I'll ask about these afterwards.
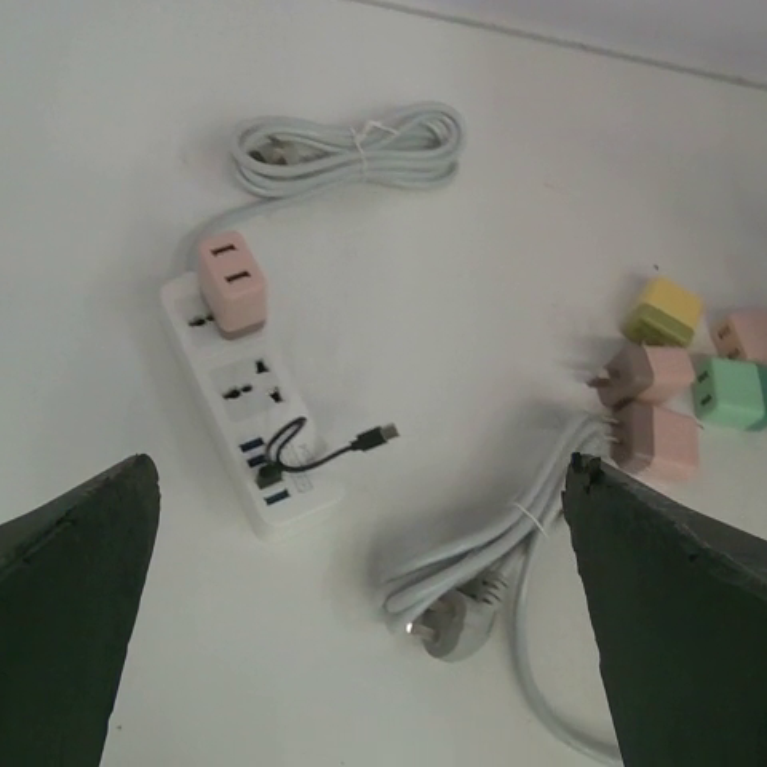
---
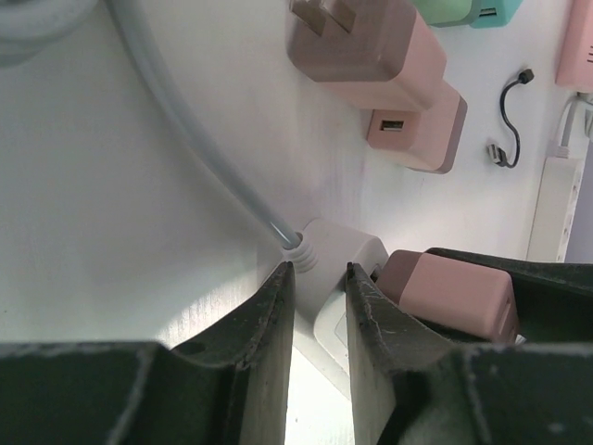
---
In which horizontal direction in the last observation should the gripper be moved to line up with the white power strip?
right
